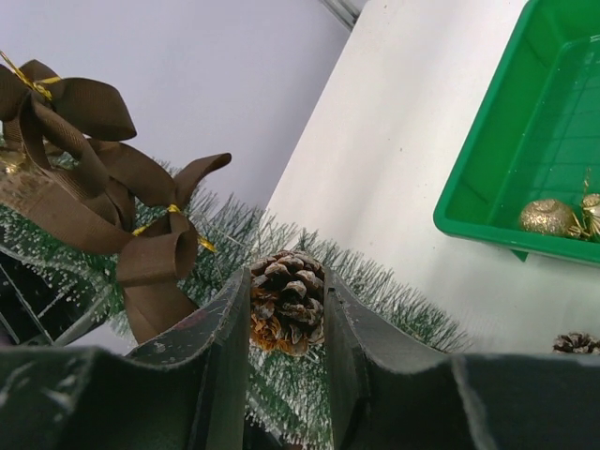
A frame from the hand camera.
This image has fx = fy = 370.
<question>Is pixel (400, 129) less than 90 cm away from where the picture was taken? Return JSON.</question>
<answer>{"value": true}</answer>
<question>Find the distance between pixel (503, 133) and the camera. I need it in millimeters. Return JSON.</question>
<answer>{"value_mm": 337}</answer>
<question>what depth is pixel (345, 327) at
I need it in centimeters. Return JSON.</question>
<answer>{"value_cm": 8.9}</answer>
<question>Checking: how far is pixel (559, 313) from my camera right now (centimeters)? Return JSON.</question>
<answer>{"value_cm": 27.2}</answer>
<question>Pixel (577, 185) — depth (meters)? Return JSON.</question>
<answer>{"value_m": 0.299}</answer>
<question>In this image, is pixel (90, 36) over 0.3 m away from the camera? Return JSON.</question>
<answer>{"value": true}</answer>
